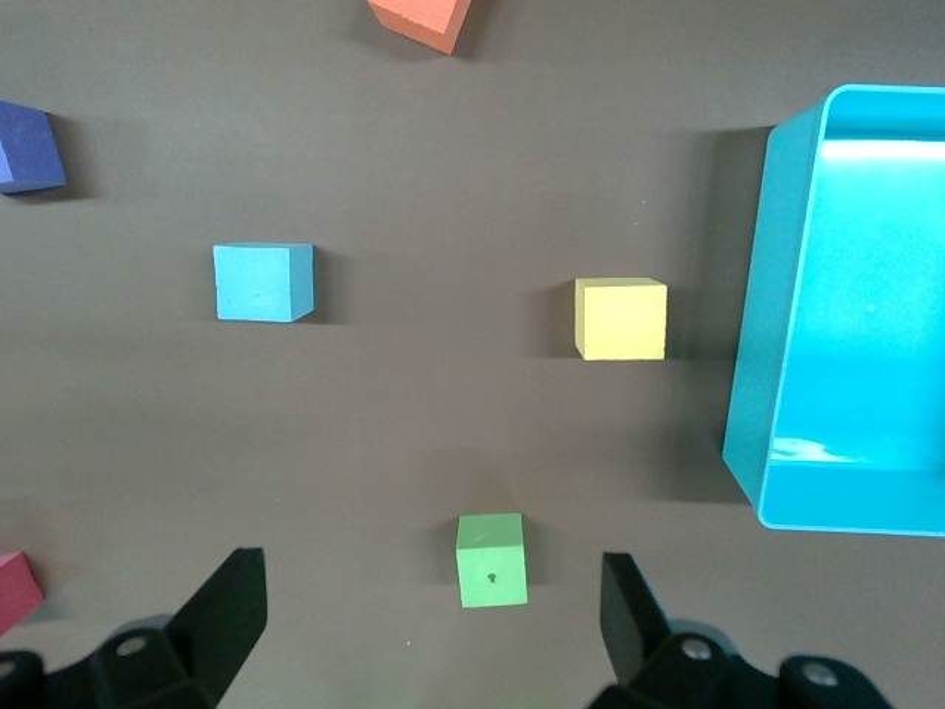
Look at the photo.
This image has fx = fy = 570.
Input: How much jaw opening does the green cube @ column 490, row 545 require? (Unit: centimeters)
Output: approx. 5.9 cm
Input: What's the blue cube @ column 263, row 279's width? (Unit: centimeters)
Output: approx. 7.7 cm
Input: What's the depth of the green cube @ column 490, row 545 in this frame? (Unit: centimeters)
Output: approx. 50.5 cm
Input: camera to the blue cube @ column 263, row 279 distance pls
(Unit: centimeters)
Output: approx. 45.3 cm
